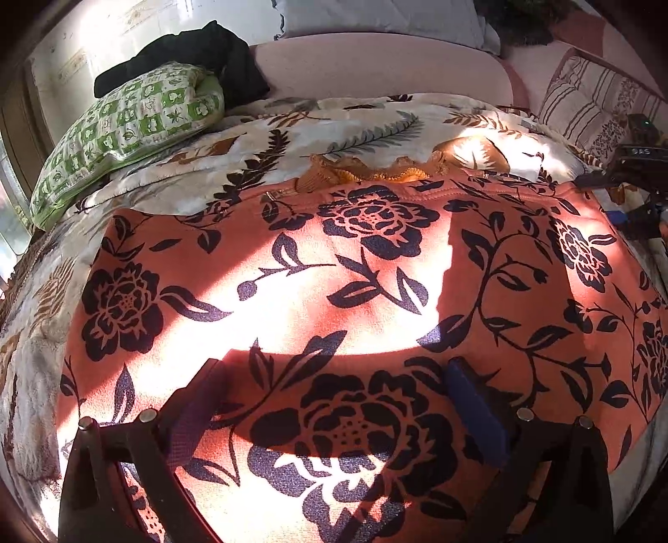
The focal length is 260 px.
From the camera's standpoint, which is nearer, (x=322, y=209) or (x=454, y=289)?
(x=454, y=289)

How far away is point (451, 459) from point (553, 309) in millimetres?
101

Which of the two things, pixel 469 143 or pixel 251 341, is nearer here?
pixel 251 341

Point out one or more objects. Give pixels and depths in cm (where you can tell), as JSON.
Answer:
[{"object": "striped cushion", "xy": [597, 105]}, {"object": "pink headboard", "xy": [376, 63]}, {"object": "cream leaf-print blanket", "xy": [355, 125], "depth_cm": 33.6}, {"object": "black garment", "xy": [196, 54]}, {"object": "green patterned pillow", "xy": [130, 130]}]

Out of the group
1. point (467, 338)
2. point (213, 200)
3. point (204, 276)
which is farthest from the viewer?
point (213, 200)

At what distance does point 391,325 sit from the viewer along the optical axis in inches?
4.26

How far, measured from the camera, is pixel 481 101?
411 millimetres

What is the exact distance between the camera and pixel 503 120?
0.378 metres

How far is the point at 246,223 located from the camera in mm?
169

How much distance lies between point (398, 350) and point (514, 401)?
0.056 metres

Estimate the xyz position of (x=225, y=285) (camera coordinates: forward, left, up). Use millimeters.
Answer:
(126, 57, 1)

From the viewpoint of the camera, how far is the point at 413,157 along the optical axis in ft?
0.881

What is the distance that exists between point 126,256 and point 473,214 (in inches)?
10.07

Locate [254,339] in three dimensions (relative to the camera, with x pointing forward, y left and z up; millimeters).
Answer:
(107, 34, -23)

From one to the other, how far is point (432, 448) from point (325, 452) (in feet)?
0.125

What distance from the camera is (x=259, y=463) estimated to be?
7.4 centimetres

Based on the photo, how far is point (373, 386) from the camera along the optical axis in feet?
0.302

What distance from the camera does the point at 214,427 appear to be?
0.271 feet
